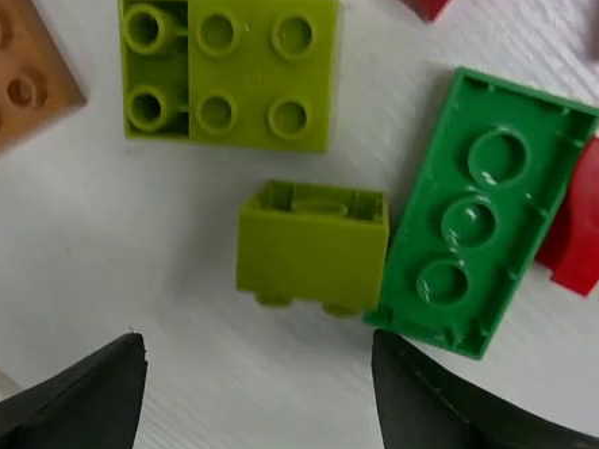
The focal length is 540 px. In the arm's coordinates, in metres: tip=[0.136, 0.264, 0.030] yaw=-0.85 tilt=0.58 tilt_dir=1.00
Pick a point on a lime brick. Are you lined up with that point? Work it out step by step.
Lime brick: at (311, 241)
Where the gripper would land: (264, 330)
Offset right in the picture: about 0.018 m
Offset up in the picture: about 0.036 m
Picture right, in the arm's axes = (cos(yaw), sin(yaw)) = (cos(-0.85), sin(-0.85)) = (0.660, -0.751)
Picture up, in the arm's axes = (-sin(yaw), cos(yaw)) = (0.751, 0.660)
Move = offset right * picture right + offset up * picture up = 0.018 * (0.660, -0.751) + 0.036 * (0.751, 0.660) = (0.039, 0.010) m
Goal = tip + move = (0.136, 0.264) + (0.039, 0.010) = (0.175, 0.274) m
Distance to move = sqrt(0.039^2 + 0.010^2) = 0.040 m
Lined up (within 0.02 m)? 0.040 >= 0.02, so no
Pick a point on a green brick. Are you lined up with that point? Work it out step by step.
Green brick: at (507, 146)
Where the gripper would land: (264, 330)
Offset right in the picture: about 0.060 m
Offset up in the picture: about 0.054 m
Picture right, in the arm's axes = (cos(yaw), sin(yaw)) = (cos(-0.85), sin(-0.85)) = (0.660, -0.751)
Picture up, in the arm's axes = (-sin(yaw), cos(yaw)) = (0.751, 0.660)
Move = offset right * picture right + offset up * picture up = 0.060 * (0.660, -0.751) + 0.054 * (0.751, 0.660) = (0.080, -0.009) m
Goal = tip + move = (0.136, 0.264) + (0.080, -0.009) = (0.216, 0.255) m
Distance to move = sqrt(0.080^2 + (-0.009)^2) = 0.081 m
Lined up (within 0.02 m)? 0.081 >= 0.02, so no
